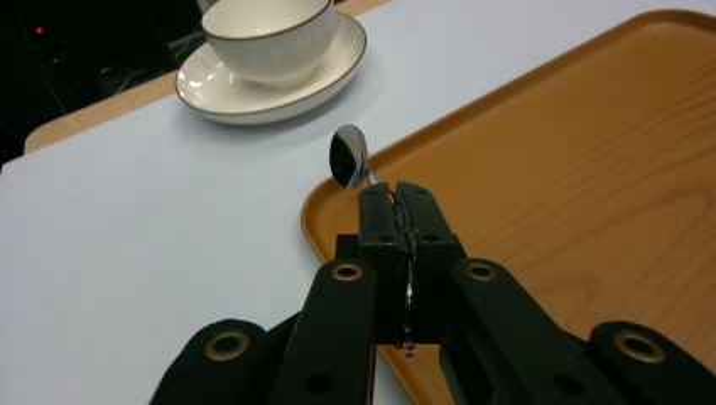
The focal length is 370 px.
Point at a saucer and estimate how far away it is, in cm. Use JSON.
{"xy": [232, 100], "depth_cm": 34.2}
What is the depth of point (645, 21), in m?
0.32
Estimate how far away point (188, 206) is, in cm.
27.5
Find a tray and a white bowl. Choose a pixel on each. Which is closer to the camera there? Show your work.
Tray: at (564, 167), depth ≈ 24.0 cm
White bowl: at (269, 36), depth ≈ 27.5 cm
Depths: 24.0 < 27.5
Closer to the camera: tray
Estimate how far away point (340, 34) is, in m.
0.36
